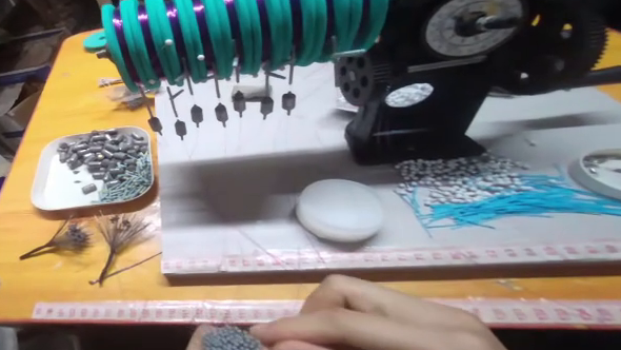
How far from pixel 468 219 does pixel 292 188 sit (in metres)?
0.114

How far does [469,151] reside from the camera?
369 mm

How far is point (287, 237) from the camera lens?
296mm

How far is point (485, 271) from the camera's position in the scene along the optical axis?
308 mm

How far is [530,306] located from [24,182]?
0.429m

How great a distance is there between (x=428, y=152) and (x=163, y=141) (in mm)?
231

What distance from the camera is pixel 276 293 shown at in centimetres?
27.8

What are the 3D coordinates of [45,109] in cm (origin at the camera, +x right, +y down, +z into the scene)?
(-35.5, -12.3, 38.2)

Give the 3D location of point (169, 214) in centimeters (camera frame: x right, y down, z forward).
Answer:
(-11.3, 5.0, 29.0)

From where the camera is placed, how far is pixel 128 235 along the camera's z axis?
280 mm

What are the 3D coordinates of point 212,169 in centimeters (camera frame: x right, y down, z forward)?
(-8.4, -0.5, 32.6)

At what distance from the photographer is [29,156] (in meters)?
0.322

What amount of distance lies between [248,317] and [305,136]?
0.216 meters

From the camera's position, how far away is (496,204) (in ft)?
1.122

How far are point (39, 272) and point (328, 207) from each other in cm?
25.6

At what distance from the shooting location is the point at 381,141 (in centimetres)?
35.6

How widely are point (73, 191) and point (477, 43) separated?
353 mm

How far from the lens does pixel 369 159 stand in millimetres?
355
